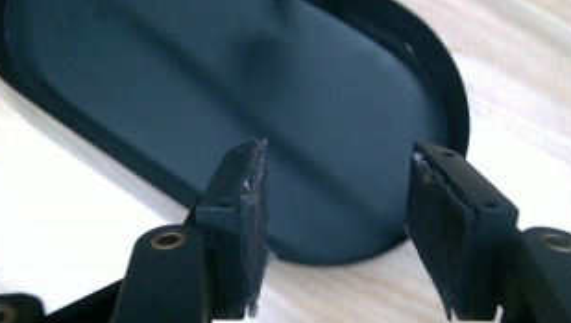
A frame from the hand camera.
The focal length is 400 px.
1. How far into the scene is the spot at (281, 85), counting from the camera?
It's about 0.239 m away.
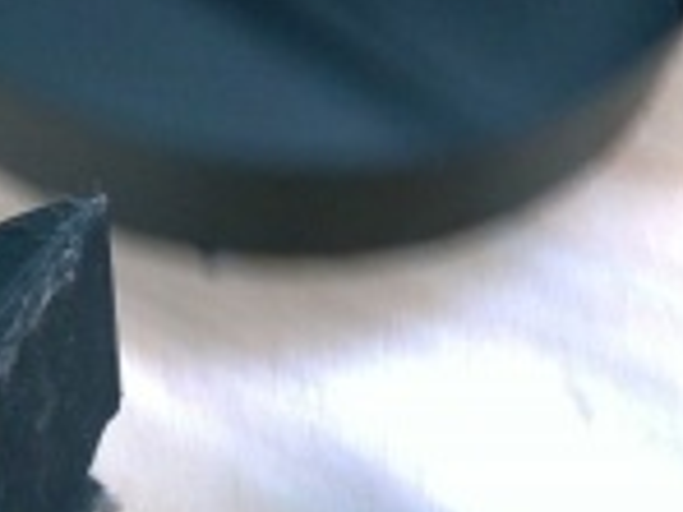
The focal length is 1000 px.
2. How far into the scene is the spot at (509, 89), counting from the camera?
It's about 0.172 m away.
